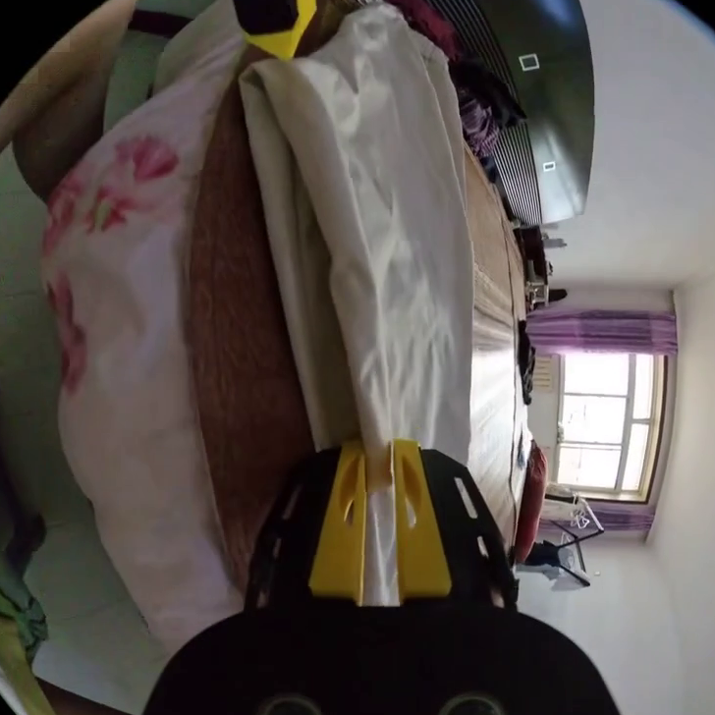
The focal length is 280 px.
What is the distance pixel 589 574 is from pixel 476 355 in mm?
7457

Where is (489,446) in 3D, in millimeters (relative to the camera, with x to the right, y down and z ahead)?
(587, 378, 1101)

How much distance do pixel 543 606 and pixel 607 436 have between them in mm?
4839

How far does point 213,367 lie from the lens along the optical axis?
22.0 centimetres

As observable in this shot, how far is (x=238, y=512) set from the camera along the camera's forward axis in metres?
0.223

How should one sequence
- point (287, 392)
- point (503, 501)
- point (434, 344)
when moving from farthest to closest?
point (503, 501)
point (434, 344)
point (287, 392)

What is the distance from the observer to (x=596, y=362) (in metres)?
5.833

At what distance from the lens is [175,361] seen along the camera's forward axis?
0.203 meters

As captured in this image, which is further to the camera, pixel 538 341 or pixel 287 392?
pixel 538 341

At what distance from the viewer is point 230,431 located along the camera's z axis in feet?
0.747

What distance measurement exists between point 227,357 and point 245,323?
3.4 centimetres

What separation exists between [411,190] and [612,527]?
9047 millimetres

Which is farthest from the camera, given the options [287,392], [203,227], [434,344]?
[434,344]

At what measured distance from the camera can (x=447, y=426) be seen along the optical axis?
567mm

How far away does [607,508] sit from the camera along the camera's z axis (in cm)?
472.6

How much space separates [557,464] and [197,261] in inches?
353.30

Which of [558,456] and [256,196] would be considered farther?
[558,456]

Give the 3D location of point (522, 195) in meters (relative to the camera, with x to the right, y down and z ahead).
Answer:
(1.892, -2.030, 2.735)

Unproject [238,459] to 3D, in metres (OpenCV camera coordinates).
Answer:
(-0.111, 0.088, 0.230)

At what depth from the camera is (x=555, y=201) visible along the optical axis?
2738 mm

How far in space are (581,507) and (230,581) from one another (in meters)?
7.506

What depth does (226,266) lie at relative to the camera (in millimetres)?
230

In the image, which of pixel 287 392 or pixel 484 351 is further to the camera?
pixel 484 351
